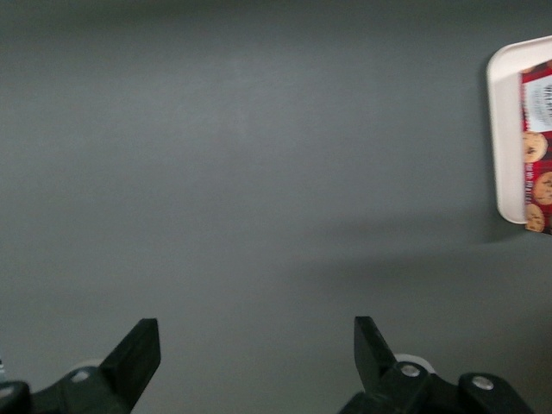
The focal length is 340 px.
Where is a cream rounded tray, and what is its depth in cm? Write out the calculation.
Location: (514, 58)
Opposite edges: (497, 201), (522, 42)
Size in pixels = sqrt((522 - 497)^2 + (201 - 42)^2) = 161 px
Physical size ≈ 22.9 cm
Distance = focal length * physical size / size in pixels = 340 * 22.9 / 161 = 48.4 cm
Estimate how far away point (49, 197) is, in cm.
59.9
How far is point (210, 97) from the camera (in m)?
0.54
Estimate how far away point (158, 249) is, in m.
0.60
